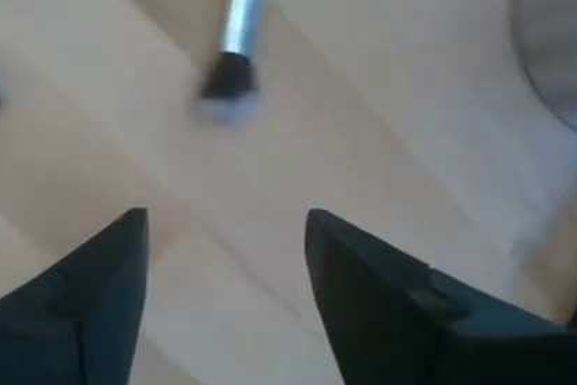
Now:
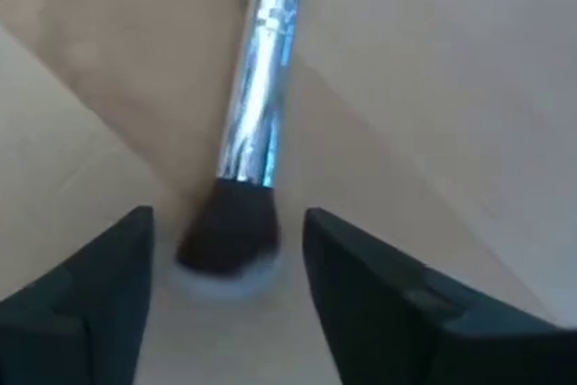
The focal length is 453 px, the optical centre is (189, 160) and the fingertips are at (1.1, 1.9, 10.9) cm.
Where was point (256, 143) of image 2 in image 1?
[241, 32]
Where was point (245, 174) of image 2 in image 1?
[236, 48]
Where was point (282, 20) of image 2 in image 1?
out of view
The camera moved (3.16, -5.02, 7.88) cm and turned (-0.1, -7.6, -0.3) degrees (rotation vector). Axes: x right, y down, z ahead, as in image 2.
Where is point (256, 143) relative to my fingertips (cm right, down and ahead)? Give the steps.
Same point in image 1: (241, 32)
Lens distortion: small
Without the rotation = (241, 32) rotated by (0.1, 7.6, 0.3) degrees = (304, 28)
Parallax in y = 28 - 143 = -115 px
Pixels from centre = 28 - 160 = -132 px
Depth = (focal length · move down - pixels from centre · move ahead) / parallax = (453 · (-5.02) - (-132) · 7.88) / (-115) = (-2274.06 - (-1040.16)) / (-115) = -1233.9 / (-115) = 10.7 cm
Right of the camera = (x - centre x) · depth / focal length = (256 - 189) · 10.7 / 453 = 1.6 cm
Down from the camera = (y - centre y) · depth / focal length = (143 - 160) · 10.7 / 453 = -0.4 cm
From the fingertips = (right, down, depth) - fingertips = (1.6, -0.4, 10.7) - (1.1, 1.9, 10.9) = (0.5, -2.3, -0.2) cm
Between the fingers? no
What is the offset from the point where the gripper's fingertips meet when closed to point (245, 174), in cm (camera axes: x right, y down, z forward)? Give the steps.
Same point in image 1: (236, 48)
Lens distortion: small
Without the rotation = (236, 48) rotated by (0.1, 7.6, 0.3) degrees = (299, 45)
Parallax in y = 45 - 174 = -129 px
Pixels from centre = 45 - 160 = -115 px
Depth = (focal length · move down - pixels from centre · move ahead) / parallax = (453 · (-5.02) - (-115) · 7.88) / (-129) = (-2274.06 - (-906.2)) / (-129) = -1367.86 / (-129) = 10.6 cm
Right of the camera = (x - centre x) · depth / focal length = (245 - 189) · 10.6 / 453 = 1.3 cm
Down from the camera = (y - centre y) · depth / focal length = (174 - 160) · 10.6 / 453 = 0.3 cm
From the fingertips = (right, down, depth) - fingertips = (1.3, 0.3, 10.6) - (1.1, 1.9, 10.9) = (0.2, -1.6, -0.3) cm
Between the fingers? maybe
